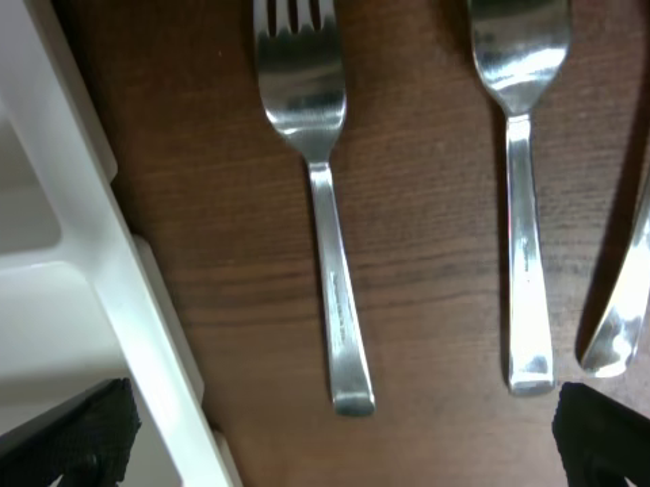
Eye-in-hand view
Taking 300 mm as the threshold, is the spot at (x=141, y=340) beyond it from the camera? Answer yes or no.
no
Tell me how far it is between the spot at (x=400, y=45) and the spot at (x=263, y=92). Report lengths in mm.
The Euclidean distance from the spot at (x=400, y=45) to the spot at (x=263, y=92) measures 46 mm.
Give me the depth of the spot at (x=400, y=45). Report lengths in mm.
The range from the camera to the spot at (x=400, y=45) is 139 mm.
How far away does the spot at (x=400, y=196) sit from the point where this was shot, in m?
Measured from the camera, the spot at (x=400, y=196) is 0.158 m away.
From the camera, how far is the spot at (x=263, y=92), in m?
The spot at (x=263, y=92) has a depth from the camera of 0.136 m.
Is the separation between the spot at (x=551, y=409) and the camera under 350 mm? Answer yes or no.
yes
